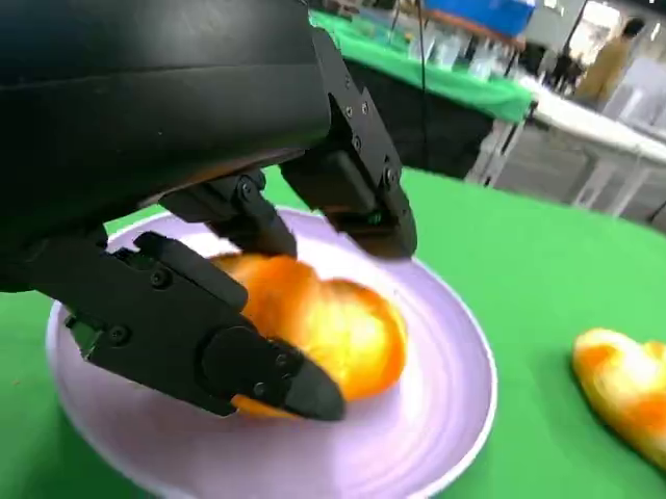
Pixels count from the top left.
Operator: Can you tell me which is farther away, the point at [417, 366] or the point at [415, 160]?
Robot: the point at [415, 160]
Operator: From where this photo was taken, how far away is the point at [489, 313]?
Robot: about 27.9 cm
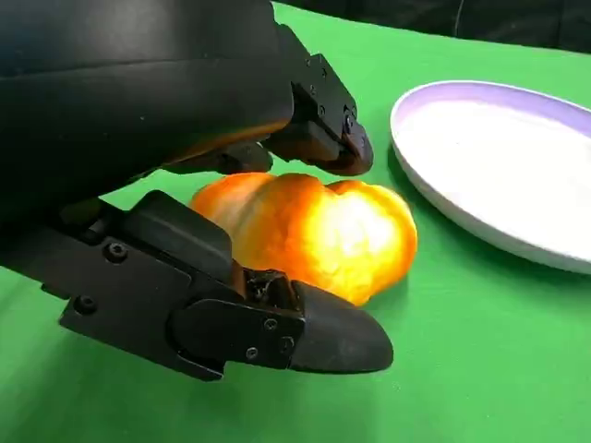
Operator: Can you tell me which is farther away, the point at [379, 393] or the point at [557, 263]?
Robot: the point at [557, 263]
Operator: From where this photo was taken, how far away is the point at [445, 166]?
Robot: about 24.2 cm
